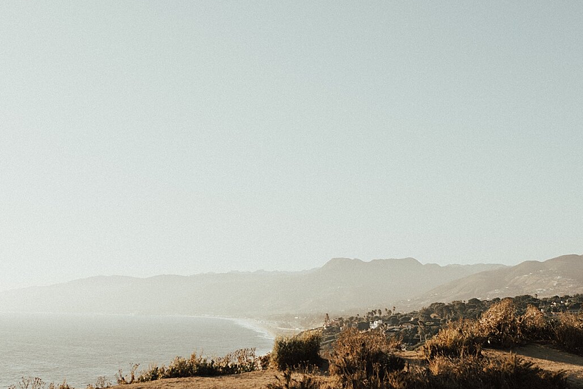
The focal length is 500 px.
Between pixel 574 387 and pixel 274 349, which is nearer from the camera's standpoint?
pixel 574 387

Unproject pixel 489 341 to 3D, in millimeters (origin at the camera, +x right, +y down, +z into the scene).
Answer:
(6355, 4748, 17134)

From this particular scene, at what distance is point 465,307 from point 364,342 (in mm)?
46191

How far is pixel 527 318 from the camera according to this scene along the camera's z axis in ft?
61.7

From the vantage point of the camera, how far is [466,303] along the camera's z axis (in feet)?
204

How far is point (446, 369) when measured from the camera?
12196mm

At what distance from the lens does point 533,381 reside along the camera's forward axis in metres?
12.5

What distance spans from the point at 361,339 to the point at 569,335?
30.0 ft

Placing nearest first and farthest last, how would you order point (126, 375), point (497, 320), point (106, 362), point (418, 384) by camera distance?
point (418, 384)
point (497, 320)
point (126, 375)
point (106, 362)

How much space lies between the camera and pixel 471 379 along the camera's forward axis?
12.1 metres

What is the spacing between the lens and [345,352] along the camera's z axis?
40.8ft

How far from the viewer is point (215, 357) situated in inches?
724

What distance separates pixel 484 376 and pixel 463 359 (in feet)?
2.15

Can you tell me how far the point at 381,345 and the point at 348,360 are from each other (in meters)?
1.27

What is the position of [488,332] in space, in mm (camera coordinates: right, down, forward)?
(6428, 4549, 17413)

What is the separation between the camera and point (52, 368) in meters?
59.2

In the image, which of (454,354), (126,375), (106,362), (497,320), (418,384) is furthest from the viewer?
(106,362)

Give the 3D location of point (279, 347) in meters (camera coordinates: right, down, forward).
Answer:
(-0.40, 4.67, 15.51)

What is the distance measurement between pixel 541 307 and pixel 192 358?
34969 mm

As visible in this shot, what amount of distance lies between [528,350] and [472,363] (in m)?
5.71

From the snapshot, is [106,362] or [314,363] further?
[106,362]

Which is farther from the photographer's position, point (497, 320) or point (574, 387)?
point (497, 320)

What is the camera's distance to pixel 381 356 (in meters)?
12.5
